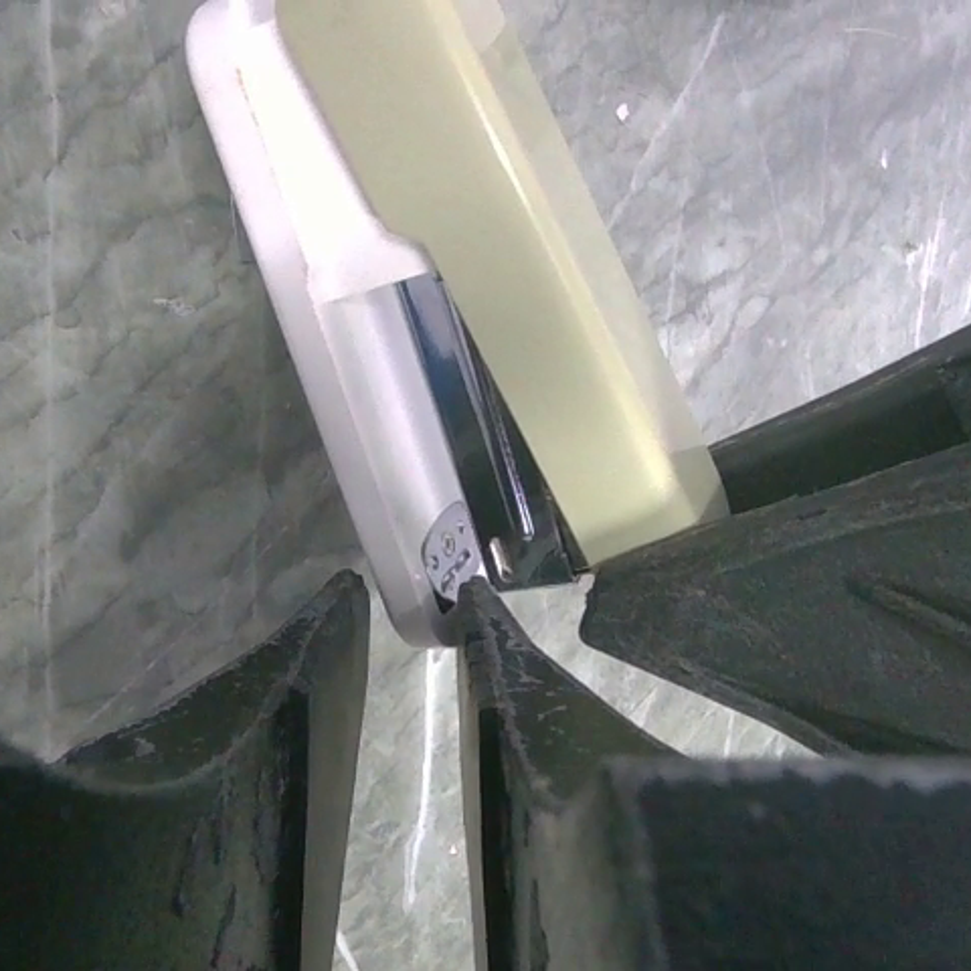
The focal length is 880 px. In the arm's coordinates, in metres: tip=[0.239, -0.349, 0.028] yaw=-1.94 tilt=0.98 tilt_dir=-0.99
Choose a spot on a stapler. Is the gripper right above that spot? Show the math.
Stapler: pixel (407, 304)
Going straight down, the gripper lands at: (409, 593)
Error right in the image ~ -0.008 m
Error up in the image ~ 0.047 m
Image right, in the arm's axes = (cos(yaw), sin(yaw)) = (cos(-1.94), sin(-1.94)) = (-0.361, -0.933)
Image up, in the arm's axes = (-sin(yaw), cos(yaw)) = (0.933, -0.361)
Move = error right * image right + error up * image up = -0.008 * (-0.361, -0.933) + 0.047 * (0.933, -0.361) = (0.047, -0.010) m
Goal = tip + move = (0.239, -0.349) + (0.047, -0.010) = (0.286, -0.359) m
Distance to move = sqrt(0.047**2 + (-0.010)**2) = 0.048 m
Lined up (within 0.02 m)? 0.048 >= 0.02, so no
